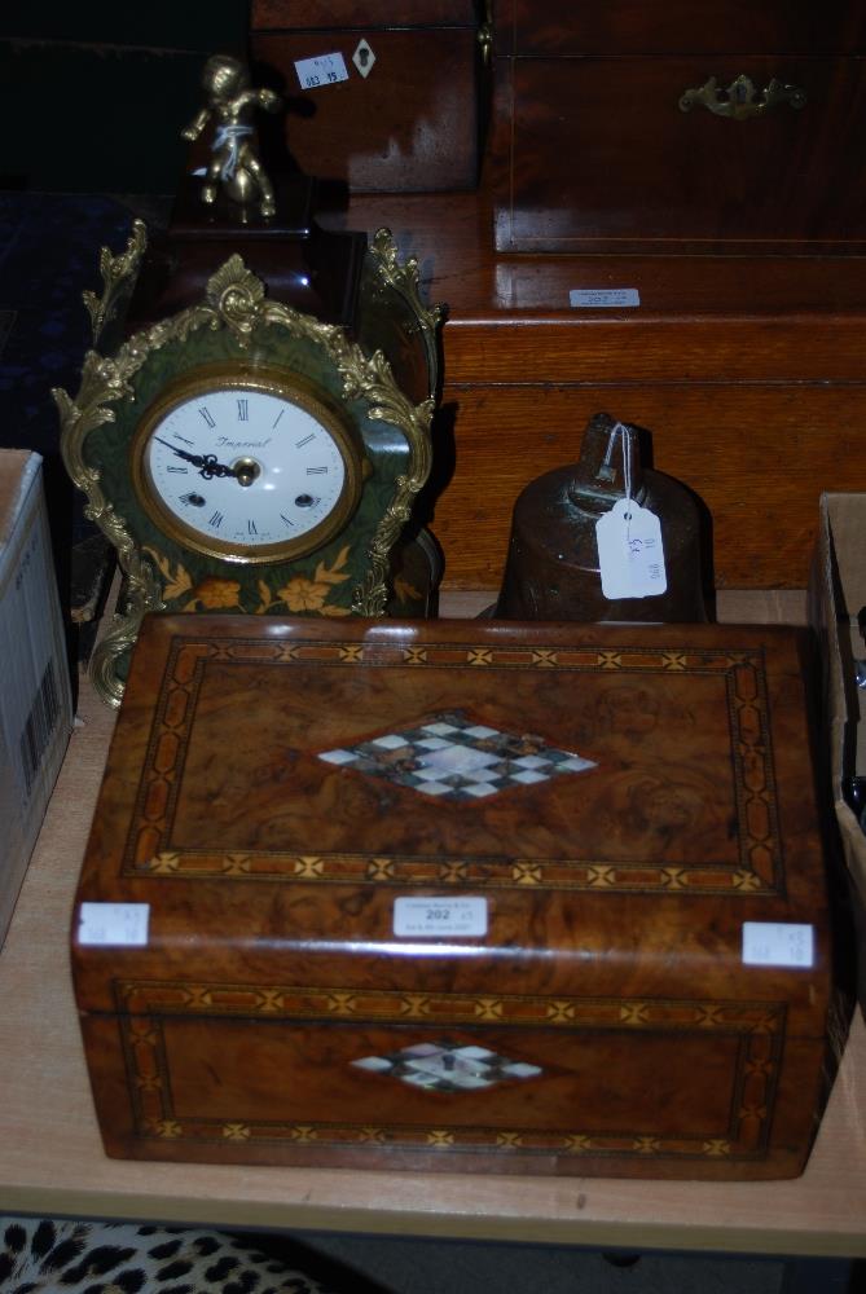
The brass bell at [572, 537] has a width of 0.4 ft.
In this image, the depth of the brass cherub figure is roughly 4.1 ft.
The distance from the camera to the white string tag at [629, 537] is 4.3 ft.
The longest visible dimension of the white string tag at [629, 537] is 0.3 ft.
